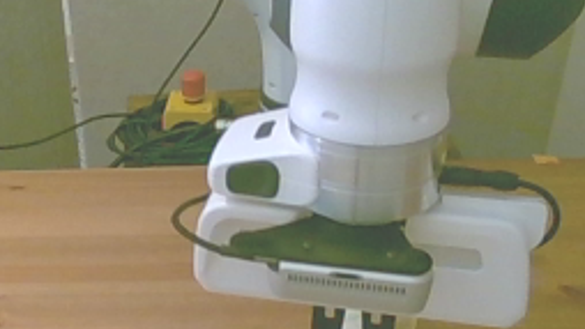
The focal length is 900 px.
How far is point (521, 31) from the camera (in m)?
0.51
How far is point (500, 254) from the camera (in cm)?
50.9
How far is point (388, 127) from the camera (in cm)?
46.5
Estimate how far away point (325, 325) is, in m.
0.58
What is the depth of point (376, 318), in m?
0.57
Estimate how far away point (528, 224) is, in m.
0.51
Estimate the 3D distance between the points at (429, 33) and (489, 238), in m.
0.13
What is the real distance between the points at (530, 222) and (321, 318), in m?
0.14
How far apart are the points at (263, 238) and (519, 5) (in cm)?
19.5
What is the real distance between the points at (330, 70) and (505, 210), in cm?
13.8
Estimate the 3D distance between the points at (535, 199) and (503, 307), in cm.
6.7
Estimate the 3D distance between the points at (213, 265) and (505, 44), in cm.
21.6
